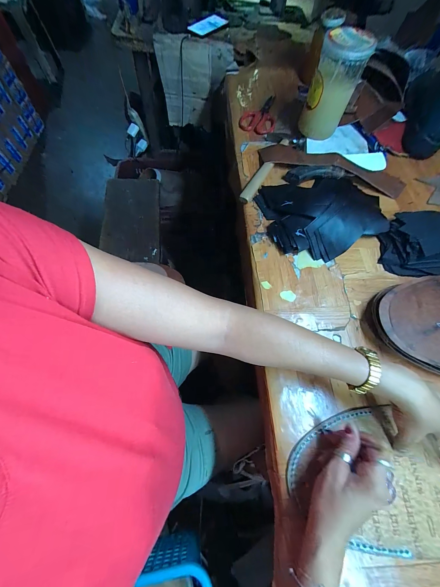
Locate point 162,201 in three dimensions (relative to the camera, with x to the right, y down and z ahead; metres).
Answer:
(-0.255, -0.404, 1.007)

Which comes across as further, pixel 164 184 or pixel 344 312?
pixel 164 184

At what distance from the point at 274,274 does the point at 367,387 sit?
0.750 ft

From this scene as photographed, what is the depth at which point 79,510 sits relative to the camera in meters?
0.164

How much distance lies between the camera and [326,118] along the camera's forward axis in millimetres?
530

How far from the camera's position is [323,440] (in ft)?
1.043

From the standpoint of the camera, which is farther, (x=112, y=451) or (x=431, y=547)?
(x=431, y=547)

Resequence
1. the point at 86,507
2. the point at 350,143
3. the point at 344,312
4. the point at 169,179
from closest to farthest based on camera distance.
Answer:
the point at 86,507
the point at 344,312
the point at 350,143
the point at 169,179

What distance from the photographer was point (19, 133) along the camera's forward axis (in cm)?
156.8

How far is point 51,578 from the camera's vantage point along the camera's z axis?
0.140 metres

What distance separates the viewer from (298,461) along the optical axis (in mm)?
313

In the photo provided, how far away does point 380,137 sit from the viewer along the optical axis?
1.899 ft

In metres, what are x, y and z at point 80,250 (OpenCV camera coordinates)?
(-0.121, -0.037, 0.197)

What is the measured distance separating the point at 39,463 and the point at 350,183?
2.163 ft

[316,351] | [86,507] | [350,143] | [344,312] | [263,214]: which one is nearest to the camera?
[86,507]

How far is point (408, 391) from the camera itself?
25.7 centimetres

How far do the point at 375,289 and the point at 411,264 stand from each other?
8.8cm

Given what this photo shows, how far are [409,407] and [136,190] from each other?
42.01 inches

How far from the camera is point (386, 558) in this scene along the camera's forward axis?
276mm

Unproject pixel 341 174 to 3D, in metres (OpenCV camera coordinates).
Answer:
(0.276, -0.269, 0.516)

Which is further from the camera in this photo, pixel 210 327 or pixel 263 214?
pixel 263 214

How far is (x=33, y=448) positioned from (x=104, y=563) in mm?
103

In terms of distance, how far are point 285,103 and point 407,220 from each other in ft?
1.676
